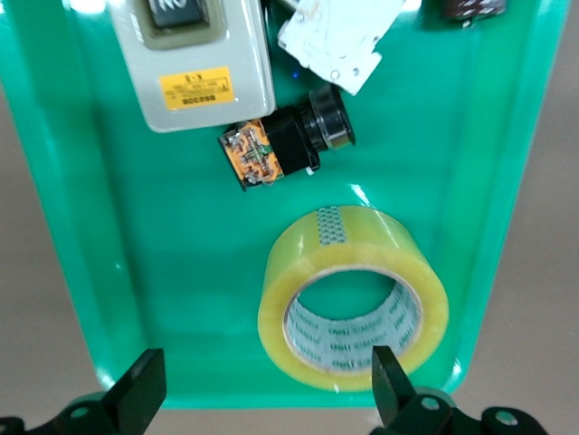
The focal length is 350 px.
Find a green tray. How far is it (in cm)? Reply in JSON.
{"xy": [164, 244], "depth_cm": 23.5}
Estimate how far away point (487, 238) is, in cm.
20.5
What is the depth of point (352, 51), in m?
0.16
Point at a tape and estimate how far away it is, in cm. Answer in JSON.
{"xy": [324, 352], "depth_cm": 23.4}
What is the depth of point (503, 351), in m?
0.28
